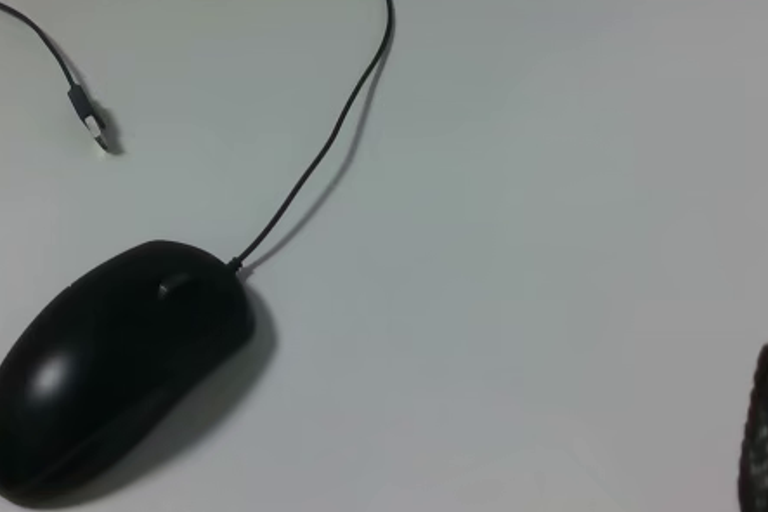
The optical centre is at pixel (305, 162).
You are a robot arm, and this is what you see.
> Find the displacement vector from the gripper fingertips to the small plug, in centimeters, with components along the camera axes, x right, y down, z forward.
(-10.6, -6.2, 36.0)
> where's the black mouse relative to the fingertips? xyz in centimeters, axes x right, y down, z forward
(-6.1, 2.9, 25.7)
